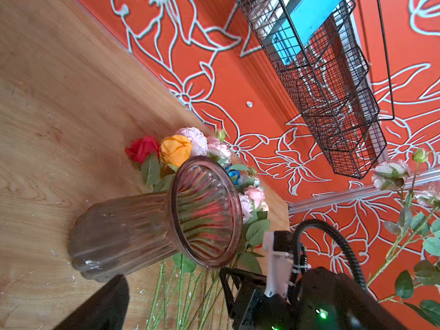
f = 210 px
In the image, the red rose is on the left.
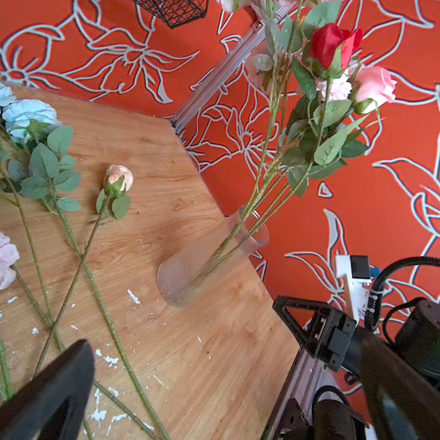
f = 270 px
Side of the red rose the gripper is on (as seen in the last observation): left
